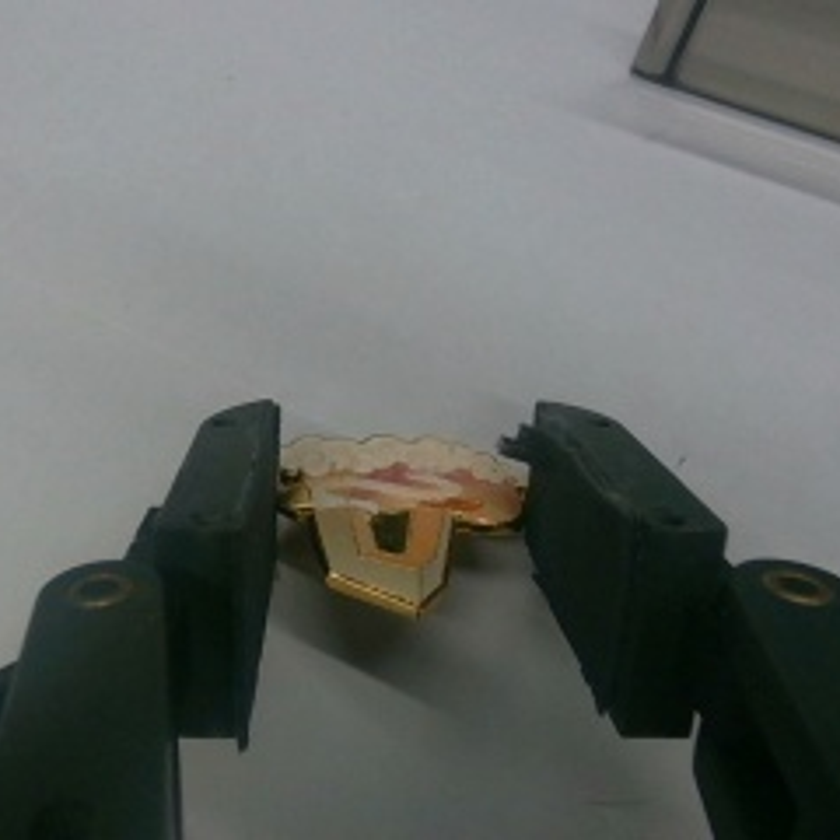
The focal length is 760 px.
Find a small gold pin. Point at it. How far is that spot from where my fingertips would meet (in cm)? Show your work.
Where the fingertips would meet: at (398, 463), depth ≈ 11.2 cm
Small gold pin: at (383, 491), depth ≈ 8.9 cm
Ahead = object depth − fingertip depth = 8.9 − 11.2 = -2.3 cm
Right of the fingertips ≈ -0.4 cm
Down from the fingertips ≈ 0.2 cm
Total distance = √(ahead² + right² + down²) = √((-2.3)² + (-0.4)² + 0.2²) = 2.3 cm
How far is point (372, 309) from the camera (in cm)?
12.9
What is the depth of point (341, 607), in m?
0.11
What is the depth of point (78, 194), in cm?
14.0
